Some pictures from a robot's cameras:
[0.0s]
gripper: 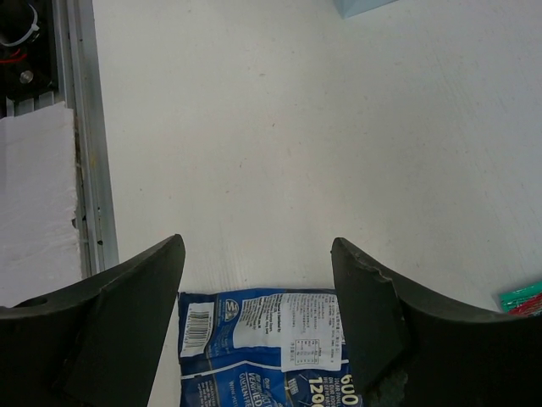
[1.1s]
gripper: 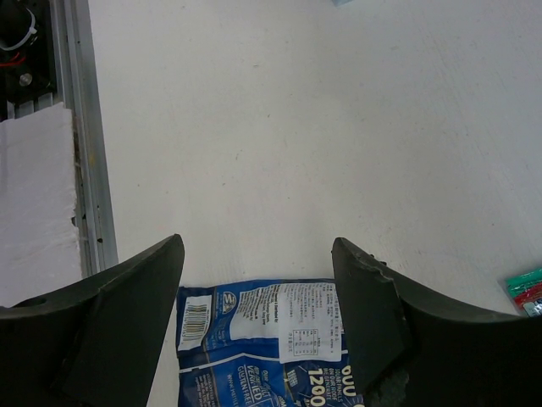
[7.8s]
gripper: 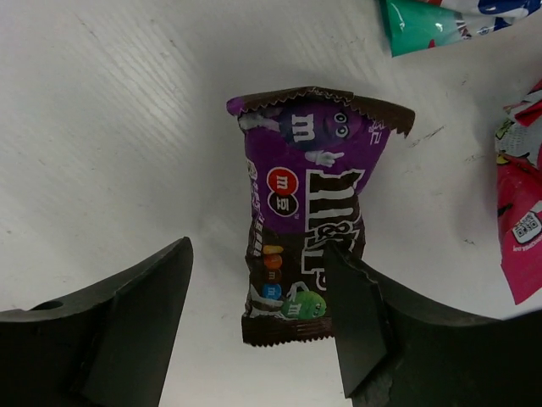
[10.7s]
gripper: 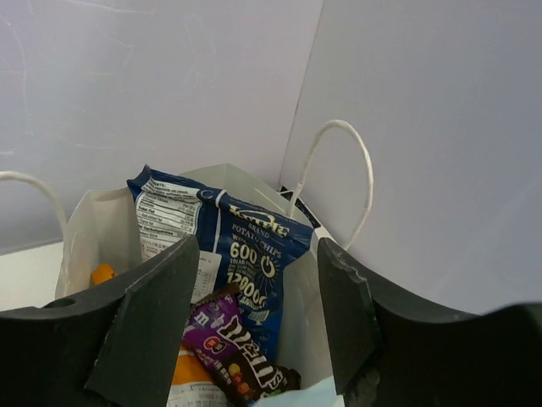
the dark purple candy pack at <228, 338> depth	24.2 centimeters
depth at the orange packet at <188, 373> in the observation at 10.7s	22.6 centimeters
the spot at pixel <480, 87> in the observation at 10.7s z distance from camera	36.6 centimeters
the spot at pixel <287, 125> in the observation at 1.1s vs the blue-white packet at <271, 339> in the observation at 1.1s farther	The spot at pixel <287, 125> in the observation at 1.1s
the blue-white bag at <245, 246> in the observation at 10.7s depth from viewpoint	23.5 centimeters
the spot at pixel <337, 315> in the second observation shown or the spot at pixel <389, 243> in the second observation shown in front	The spot at pixel <337, 315> in the second observation shown
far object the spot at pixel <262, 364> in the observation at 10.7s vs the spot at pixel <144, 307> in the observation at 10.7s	The spot at pixel <262, 364> in the observation at 10.7s
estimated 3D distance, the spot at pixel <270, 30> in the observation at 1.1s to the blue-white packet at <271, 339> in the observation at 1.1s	34.0 centimeters
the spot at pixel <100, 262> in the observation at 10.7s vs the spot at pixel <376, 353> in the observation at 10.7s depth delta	18.4 centimeters
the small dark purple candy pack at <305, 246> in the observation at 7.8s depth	13.4 centimeters
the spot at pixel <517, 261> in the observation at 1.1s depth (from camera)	28.3 centimeters
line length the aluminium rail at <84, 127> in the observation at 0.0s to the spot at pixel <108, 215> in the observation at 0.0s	12.8 centimeters
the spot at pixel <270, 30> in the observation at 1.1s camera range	39.2 centimeters
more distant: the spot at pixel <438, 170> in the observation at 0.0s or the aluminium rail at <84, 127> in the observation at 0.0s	The aluminium rail at <84, 127> in the observation at 0.0s
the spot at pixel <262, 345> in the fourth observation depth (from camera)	25.5 centimeters
